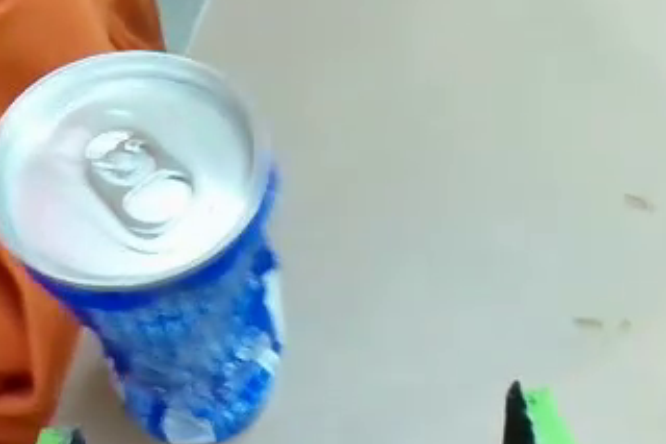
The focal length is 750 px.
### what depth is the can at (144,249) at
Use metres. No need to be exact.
0.13 metres

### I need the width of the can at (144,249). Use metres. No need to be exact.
0.04 metres

